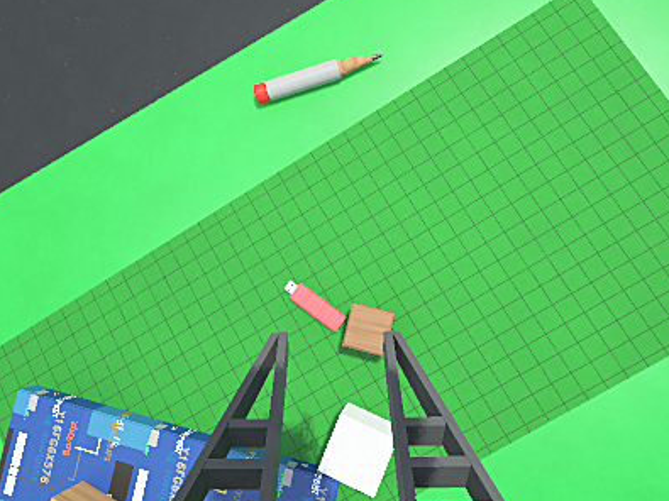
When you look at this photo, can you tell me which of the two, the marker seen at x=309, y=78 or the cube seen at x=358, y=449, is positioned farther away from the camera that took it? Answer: marker
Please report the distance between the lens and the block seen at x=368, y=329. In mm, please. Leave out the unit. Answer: 308
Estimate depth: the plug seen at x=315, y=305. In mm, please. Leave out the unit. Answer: 337
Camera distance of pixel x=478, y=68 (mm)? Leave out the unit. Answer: 341
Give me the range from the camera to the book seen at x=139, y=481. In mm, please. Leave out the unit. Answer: 332
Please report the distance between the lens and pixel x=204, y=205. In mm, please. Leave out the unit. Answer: 365
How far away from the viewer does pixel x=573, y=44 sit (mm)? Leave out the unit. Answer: 333
